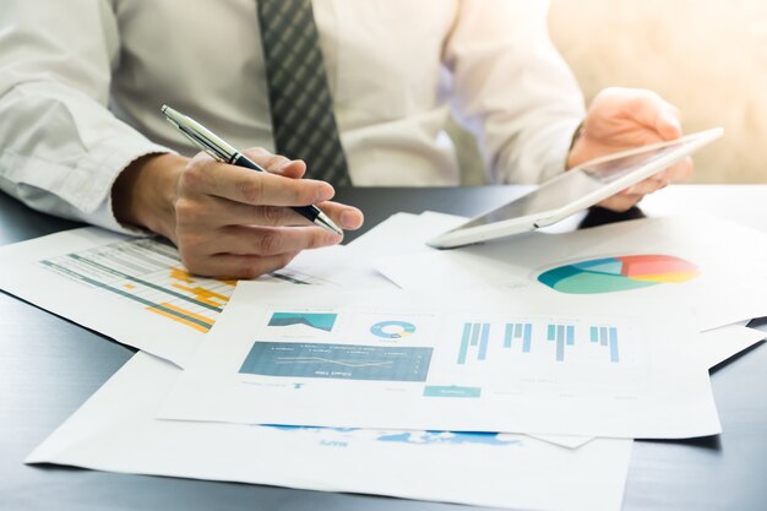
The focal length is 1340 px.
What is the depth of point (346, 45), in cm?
118.3
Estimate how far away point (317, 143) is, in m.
1.097
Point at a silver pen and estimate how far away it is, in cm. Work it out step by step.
Location: (235, 159)
Edge pixels: (162, 108), (342, 233)
Size in pixels = √((342 − 162)² + (233 − 108)²) = 219 px
Physical size ≈ 13.5 cm
Distance = focal length × physical size ÷ size in pixels = 1340 × 13.5 ÷ 219 = 82.6 cm
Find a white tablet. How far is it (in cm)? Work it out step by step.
Location: (574, 191)
Edge pixels: (436, 248), (723, 130)
Size in pixels = √((723 − 436)² + (248 − 130)²) = 310 px
Physical size ≈ 20.7 cm
Distance = focal length × physical size ÷ size in pixels = 1340 × 20.7 ÷ 310 = 89.5 cm
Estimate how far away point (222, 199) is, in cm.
84.1
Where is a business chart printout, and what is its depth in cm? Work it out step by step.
Location: (450, 362)
Edge pixels: (195, 357), (705, 371)
Size in pixels = √((705 − 195)² + (371 − 357)²) = 510 px
Physical size ≈ 26.8 cm
Distance = focal length × physical size ÷ size in pixels = 1340 × 26.8 ÷ 510 = 70.4 cm
